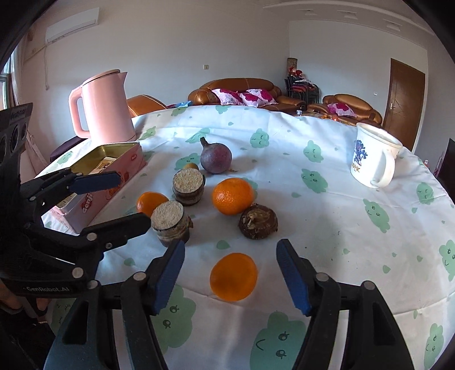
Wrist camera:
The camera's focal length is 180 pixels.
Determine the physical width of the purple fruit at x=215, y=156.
Best guess: 4.7 cm.
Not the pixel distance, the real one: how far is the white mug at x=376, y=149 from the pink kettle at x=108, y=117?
That's roughly 58.9 cm.
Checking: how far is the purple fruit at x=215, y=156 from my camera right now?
About 25.2 cm.
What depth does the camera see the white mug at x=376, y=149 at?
It's about 19.9 cm away.
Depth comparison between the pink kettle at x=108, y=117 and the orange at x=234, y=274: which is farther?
The pink kettle is further.
